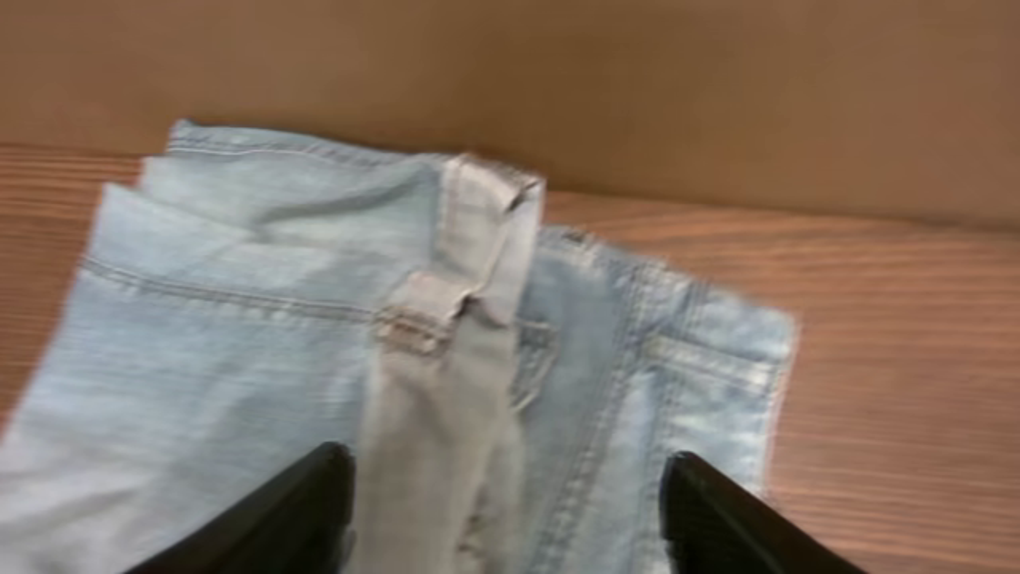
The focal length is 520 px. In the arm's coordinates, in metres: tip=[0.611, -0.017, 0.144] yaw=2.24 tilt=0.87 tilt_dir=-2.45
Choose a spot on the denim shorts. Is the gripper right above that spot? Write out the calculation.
Denim shorts: pixel (321, 276)
Going straight down, the gripper lands at: (517, 494)
Gap right in the image ≈ -0.082 m
Gap up in the image ≈ 0.084 m
Image right, in the arm's axes = (cos(yaw), sin(yaw)) = (cos(2.24), sin(2.24)) = (-0.620, 0.784)
Image up, in the arm's axes = (-sin(yaw), cos(yaw)) = (-0.784, -0.620)
Move = gap right · image right + gap up · image up = -0.082 · (-0.620, 0.784) + 0.084 · (-0.784, -0.620) = (-0.015, -0.116) m
New position = tip + move = (0.611, -0.017) + (-0.015, -0.116) = (0.596, -0.133) m
Distance to move = √((-0.015)² + (-0.116)²) = 0.117 m
Lined up (within 0.02 m)? 0.117 ≥ 0.02, so no
